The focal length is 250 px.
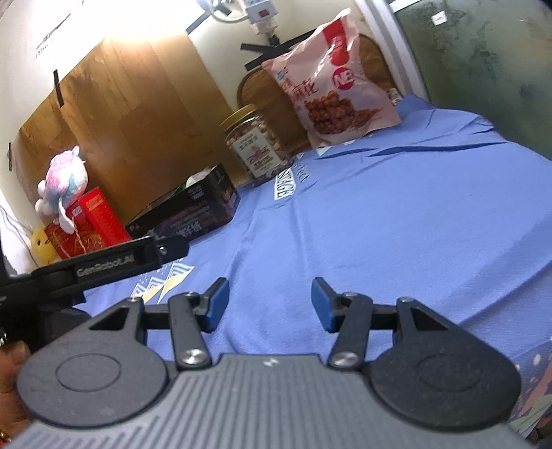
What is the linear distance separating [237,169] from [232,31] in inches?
13.58

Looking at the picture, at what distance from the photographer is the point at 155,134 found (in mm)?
565

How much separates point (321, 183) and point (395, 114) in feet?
0.68

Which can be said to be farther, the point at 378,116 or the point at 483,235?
the point at 378,116

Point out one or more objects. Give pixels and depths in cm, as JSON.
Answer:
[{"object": "jar", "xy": [254, 144], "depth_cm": 49.7}, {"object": "bag", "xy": [331, 79], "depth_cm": 39.8}, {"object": "tin", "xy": [193, 208], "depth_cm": 41.9}]

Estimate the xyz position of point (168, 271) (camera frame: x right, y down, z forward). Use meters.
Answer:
(-0.153, 0.076, 0.371)

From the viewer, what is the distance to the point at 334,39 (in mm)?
370

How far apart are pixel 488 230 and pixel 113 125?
742 millimetres

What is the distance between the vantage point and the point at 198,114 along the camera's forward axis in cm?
55.0

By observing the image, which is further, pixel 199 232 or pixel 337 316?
pixel 199 232

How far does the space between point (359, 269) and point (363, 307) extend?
0.407 ft

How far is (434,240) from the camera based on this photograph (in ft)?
0.59

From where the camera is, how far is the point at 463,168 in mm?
225

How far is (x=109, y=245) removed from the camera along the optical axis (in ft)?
1.85

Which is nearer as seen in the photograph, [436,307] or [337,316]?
[337,316]

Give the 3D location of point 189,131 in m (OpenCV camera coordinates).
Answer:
(-0.188, -0.216, 0.567)

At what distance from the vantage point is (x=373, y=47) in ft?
1.62

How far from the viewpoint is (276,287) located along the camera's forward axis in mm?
233
